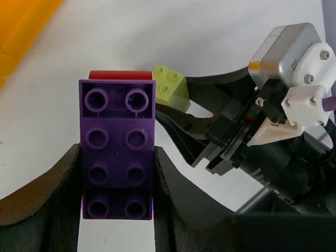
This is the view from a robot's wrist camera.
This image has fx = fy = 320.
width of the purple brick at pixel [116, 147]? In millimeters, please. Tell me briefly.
Side to side, the width of the purple brick at pixel [116, 147] is about 30 mm.

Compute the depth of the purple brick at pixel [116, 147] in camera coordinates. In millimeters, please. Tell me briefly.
In camera coordinates, the purple brick at pixel [116, 147] has a depth of 132 mm.

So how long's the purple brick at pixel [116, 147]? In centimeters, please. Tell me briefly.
The maximum extent of the purple brick at pixel [116, 147] is roughly 6.2 cm.

